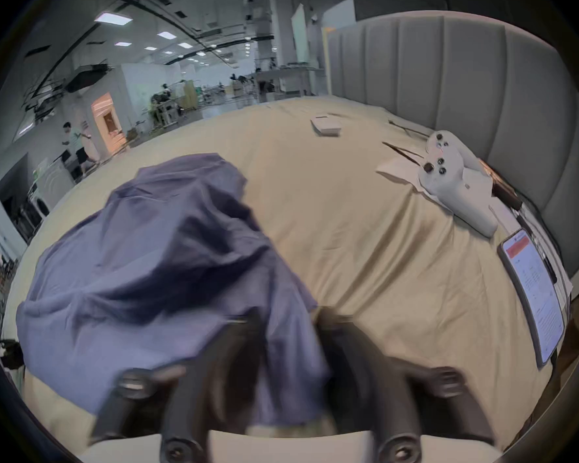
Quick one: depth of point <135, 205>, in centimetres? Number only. 20.2
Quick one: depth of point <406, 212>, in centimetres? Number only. 16.4
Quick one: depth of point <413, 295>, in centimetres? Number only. 10.9
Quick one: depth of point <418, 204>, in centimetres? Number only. 17.0
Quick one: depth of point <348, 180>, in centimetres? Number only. 20.8
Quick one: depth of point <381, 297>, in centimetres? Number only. 11.2
